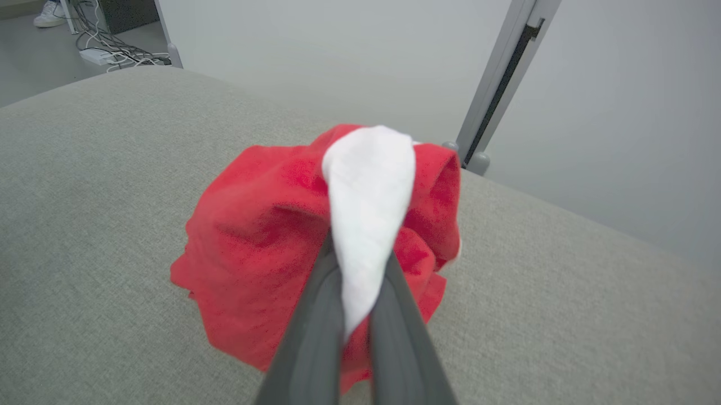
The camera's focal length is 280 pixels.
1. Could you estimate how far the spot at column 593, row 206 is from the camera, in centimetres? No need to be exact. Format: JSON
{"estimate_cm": 53}
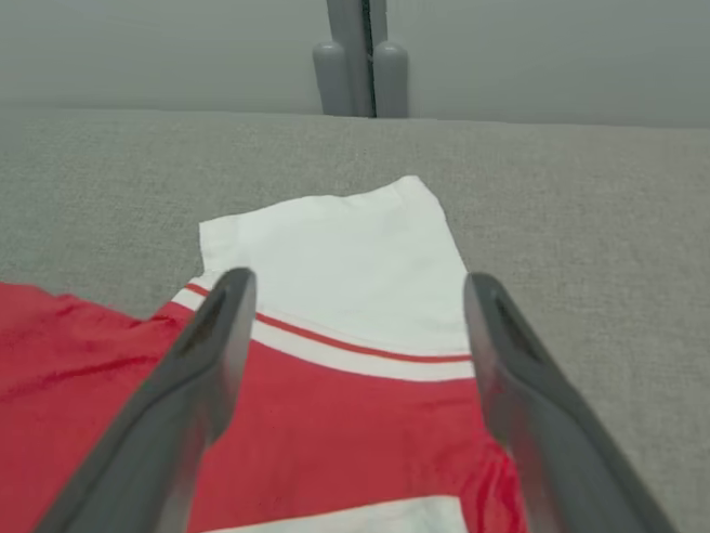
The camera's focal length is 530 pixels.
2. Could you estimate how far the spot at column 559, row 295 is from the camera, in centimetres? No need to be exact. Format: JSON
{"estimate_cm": 25}
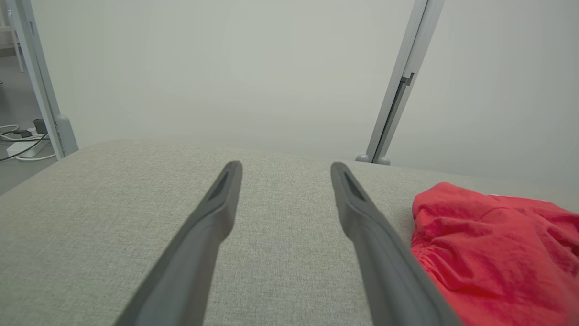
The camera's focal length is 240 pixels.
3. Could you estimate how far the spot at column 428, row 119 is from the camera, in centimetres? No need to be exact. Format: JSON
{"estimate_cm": 67}
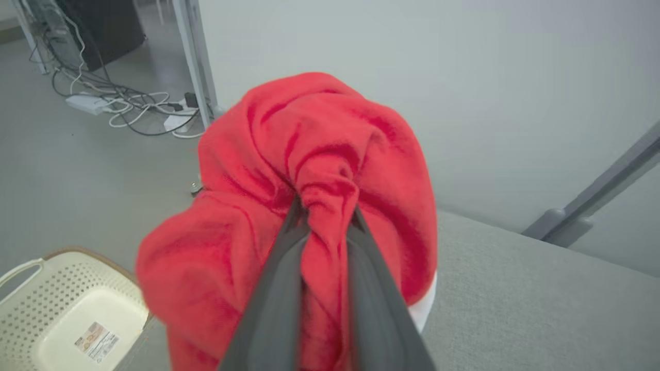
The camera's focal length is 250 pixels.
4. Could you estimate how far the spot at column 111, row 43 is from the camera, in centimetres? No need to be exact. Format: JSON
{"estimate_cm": 136}
